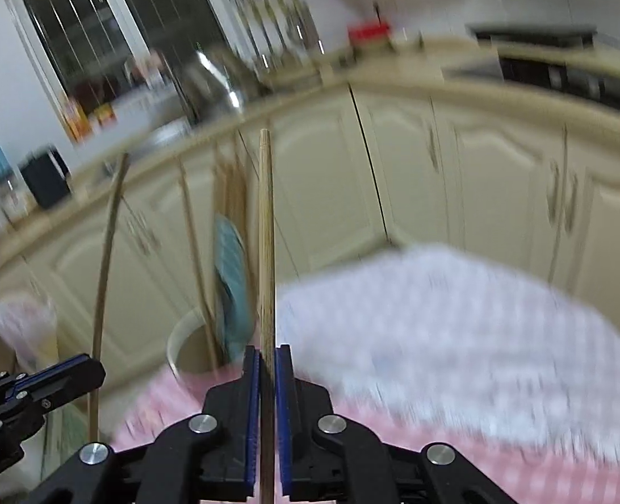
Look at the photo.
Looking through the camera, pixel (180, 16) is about 130 cm away.
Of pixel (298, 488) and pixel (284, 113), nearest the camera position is pixel (298, 488).
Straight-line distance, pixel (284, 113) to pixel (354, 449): 113 cm.
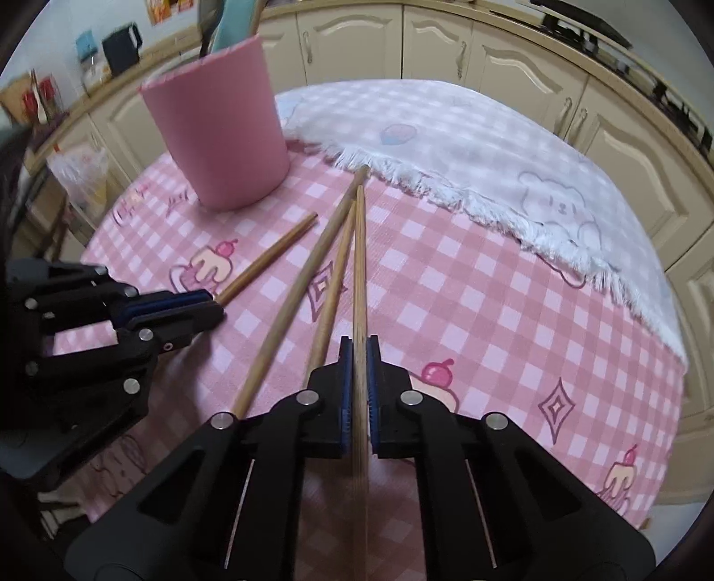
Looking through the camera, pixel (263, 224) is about 17 cm away.
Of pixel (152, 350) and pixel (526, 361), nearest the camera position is pixel (152, 350).
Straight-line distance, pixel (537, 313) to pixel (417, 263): 8 cm.
